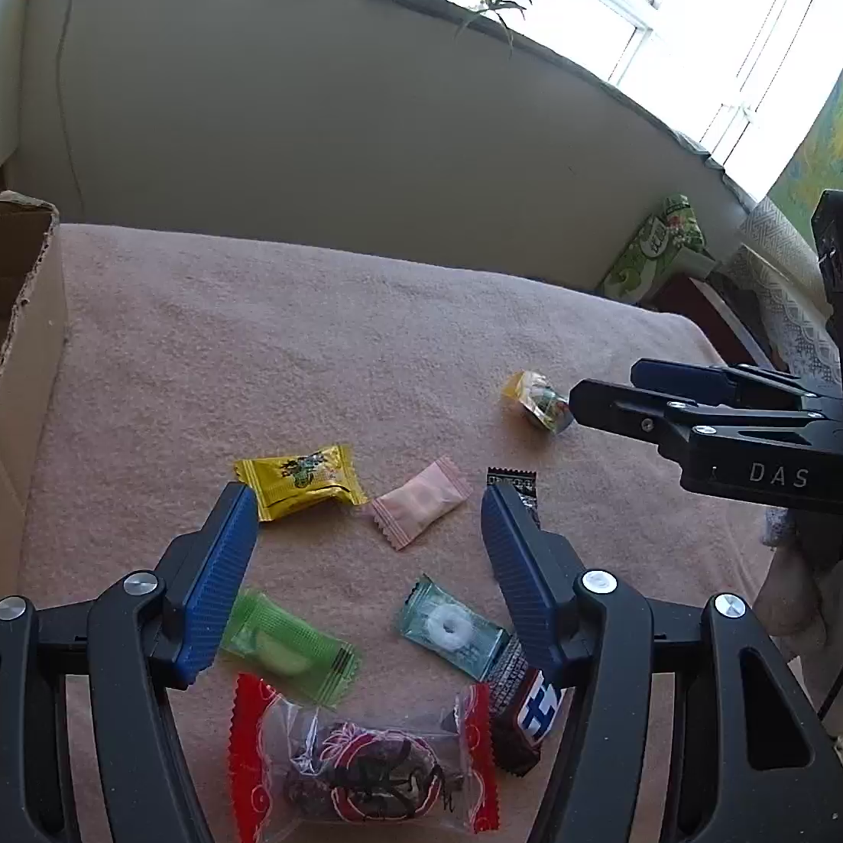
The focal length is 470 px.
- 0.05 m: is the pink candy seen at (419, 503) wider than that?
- No
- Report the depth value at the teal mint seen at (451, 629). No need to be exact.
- Approximately 0.15 m
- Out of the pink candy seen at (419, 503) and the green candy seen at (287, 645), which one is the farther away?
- The pink candy
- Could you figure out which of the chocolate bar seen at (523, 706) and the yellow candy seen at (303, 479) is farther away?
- The yellow candy
